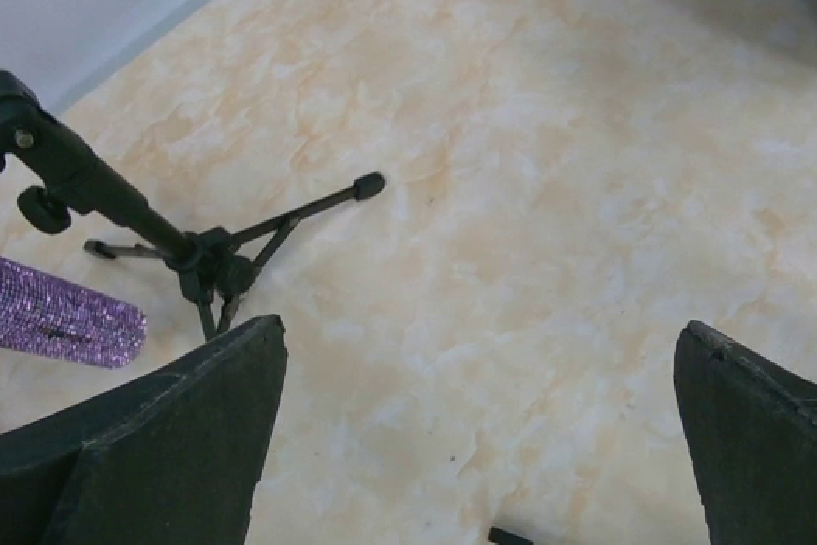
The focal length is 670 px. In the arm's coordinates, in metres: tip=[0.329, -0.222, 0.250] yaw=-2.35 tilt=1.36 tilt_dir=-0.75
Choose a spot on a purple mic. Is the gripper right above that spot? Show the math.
Purple mic: pixel (28, 312)
Spot straight below the gripper: (533, 491)
Error right in the image ≈ -0.214 m
Error up in the image ≈ 0.060 m
Image right, in the arm's axes = (cos(yaw), sin(yaw)) = (cos(-2.35), sin(-2.35)) = (-0.703, -0.711)
Image up, in the arm's axes = (-sin(yaw), cos(yaw)) = (0.711, -0.703)
Move = error right · image right + error up · image up = -0.214 · (-0.703, -0.711) + 0.060 · (0.711, -0.703) = (0.193, 0.110) m
Goal = tip + move = (0.329, -0.222) + (0.193, 0.110) = (0.522, -0.112) m
Length of the move = √(0.193² + 0.110²) = 0.222 m
Lined up (within 0.02 m)? 0.222 ≥ 0.02, so no
